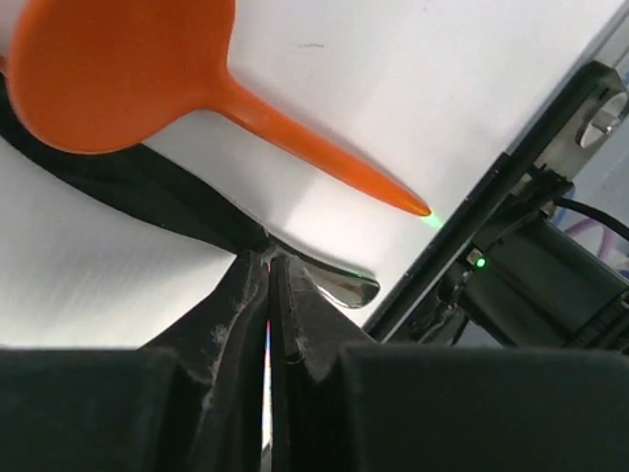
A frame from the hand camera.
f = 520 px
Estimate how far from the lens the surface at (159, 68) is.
Roughly 8.7 cm from the viewpoint.
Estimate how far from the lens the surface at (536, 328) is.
Roughly 23.1 cm from the viewpoint.
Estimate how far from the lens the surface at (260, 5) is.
Roughly 10.3 cm from the viewpoint.
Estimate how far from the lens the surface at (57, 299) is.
Roughly 12.1 cm from the viewpoint.
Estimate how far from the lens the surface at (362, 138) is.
Roughly 15.5 cm from the viewpoint.
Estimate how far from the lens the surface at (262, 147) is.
Roughly 13.0 cm from the viewpoint.
